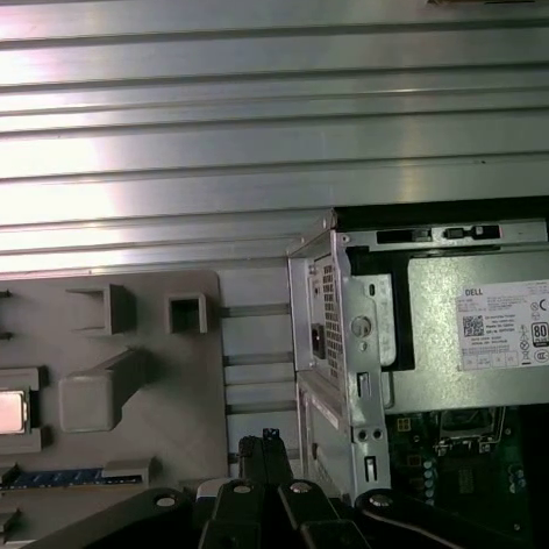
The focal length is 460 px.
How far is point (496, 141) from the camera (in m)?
0.398
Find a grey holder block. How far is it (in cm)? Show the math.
Location: (93, 394)
Endpoints: (93, 368), (117, 424)
Apparent size = √((117 − 93)² + (424 − 368)²) = 61 px
Actual size ≈ 3.1 cm
Depth = focal length × actual size ÷ apparent size = 460 × 3.1 ÷ 61 = 23.4 cm
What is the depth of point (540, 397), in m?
0.227
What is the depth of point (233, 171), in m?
0.391
